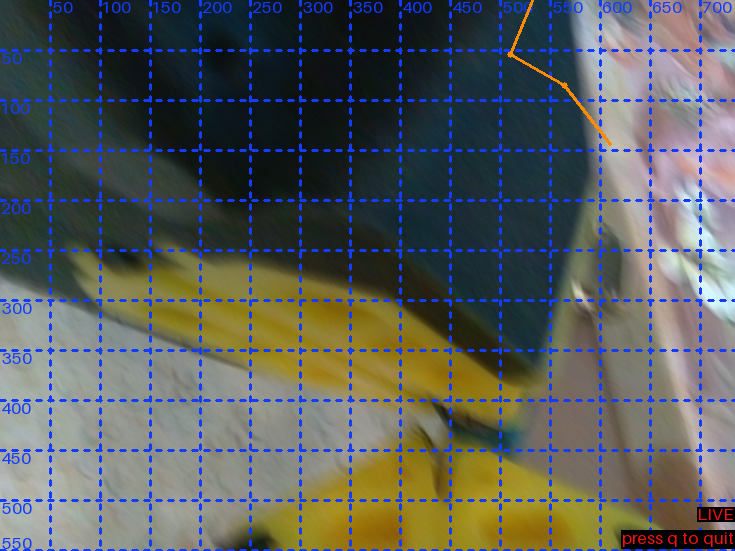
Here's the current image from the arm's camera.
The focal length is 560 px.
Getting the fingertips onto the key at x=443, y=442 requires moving 0.0 inches left, 0.3 inches up and 0.0 inches back.
